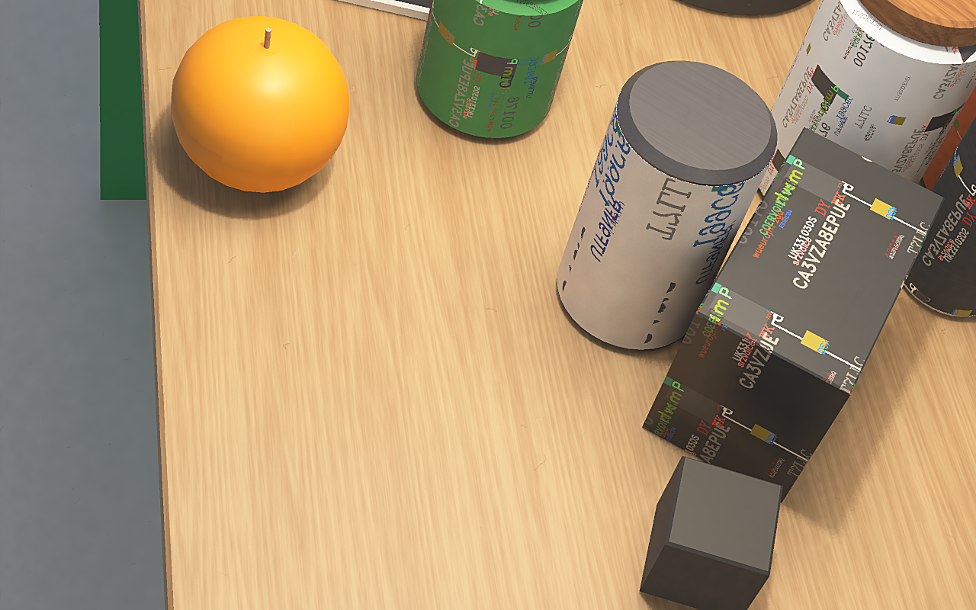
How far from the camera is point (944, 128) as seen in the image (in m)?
0.758

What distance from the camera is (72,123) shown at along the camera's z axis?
1910mm

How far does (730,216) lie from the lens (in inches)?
26.88

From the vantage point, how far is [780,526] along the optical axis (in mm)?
713

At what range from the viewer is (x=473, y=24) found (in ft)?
2.466

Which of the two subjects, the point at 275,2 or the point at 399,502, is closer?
the point at 399,502

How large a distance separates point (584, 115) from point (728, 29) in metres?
0.109

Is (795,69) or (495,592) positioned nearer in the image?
(495,592)

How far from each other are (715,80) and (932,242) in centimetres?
15.2

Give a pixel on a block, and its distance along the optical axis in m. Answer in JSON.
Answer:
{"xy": [711, 537], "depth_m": 0.654}

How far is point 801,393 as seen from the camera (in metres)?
0.665

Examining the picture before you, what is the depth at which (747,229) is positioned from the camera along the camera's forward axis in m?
0.692

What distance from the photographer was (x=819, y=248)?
0.693m

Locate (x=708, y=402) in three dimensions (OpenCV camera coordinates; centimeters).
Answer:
(9.0, 4.0, 69.6)

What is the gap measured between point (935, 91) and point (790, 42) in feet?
0.569

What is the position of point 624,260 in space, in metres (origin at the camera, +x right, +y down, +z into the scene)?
(0.056, -0.018, 0.704)

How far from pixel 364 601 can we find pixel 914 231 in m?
0.273

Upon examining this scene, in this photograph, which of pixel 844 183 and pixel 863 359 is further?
pixel 844 183
